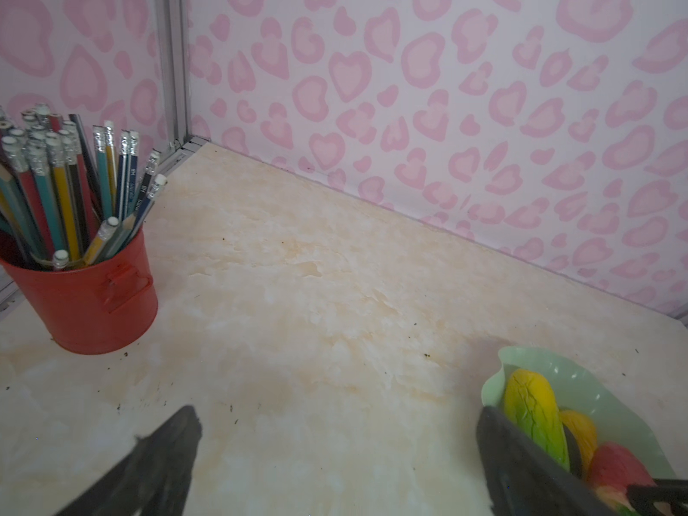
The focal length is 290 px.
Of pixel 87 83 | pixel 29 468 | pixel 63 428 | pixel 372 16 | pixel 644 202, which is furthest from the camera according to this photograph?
pixel 644 202

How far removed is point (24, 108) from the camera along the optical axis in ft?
1.021

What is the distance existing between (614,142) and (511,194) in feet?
0.544

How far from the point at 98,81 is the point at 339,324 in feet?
1.496

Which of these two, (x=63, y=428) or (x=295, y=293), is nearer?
(x=63, y=428)

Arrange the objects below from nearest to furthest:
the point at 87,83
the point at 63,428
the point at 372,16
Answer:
the point at 63,428, the point at 87,83, the point at 372,16

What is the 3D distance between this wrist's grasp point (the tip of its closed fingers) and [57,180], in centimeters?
22.7

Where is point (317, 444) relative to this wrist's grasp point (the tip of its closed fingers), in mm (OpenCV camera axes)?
(-23, 119, 188)

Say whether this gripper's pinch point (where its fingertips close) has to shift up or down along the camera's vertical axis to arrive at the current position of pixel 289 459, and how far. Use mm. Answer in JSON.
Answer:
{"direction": "down", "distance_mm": 124}

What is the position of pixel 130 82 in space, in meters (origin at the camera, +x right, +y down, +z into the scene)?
(-0.334, -0.257, 0.443)

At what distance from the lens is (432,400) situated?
1.158 ft

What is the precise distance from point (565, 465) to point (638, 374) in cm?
37.7

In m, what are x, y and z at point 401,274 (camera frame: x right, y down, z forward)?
(0.096, 0.025, 0.487)

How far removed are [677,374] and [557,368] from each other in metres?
0.381

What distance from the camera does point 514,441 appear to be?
0.253ft

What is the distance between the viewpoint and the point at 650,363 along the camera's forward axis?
541mm

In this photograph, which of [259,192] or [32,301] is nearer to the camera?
[32,301]

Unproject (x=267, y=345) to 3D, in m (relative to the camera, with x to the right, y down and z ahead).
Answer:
(-0.089, 0.094, 0.332)

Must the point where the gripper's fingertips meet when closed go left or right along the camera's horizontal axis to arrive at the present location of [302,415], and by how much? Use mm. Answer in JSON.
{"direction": "left", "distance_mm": 39}

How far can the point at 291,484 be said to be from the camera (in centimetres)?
25.5

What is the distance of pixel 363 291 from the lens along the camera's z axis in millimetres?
433

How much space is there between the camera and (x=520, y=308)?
1.732 ft

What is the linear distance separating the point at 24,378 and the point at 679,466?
0.770m

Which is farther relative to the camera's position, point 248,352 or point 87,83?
point 87,83

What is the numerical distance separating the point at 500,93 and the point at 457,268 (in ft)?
0.933

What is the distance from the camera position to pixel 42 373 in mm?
248

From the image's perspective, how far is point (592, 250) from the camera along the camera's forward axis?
64.3 cm
